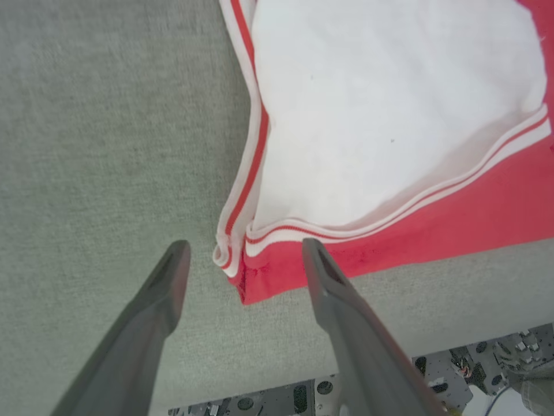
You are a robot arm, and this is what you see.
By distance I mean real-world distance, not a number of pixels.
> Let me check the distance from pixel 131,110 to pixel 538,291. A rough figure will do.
307mm
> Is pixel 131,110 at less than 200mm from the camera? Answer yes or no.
yes
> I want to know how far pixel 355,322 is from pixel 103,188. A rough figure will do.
118mm
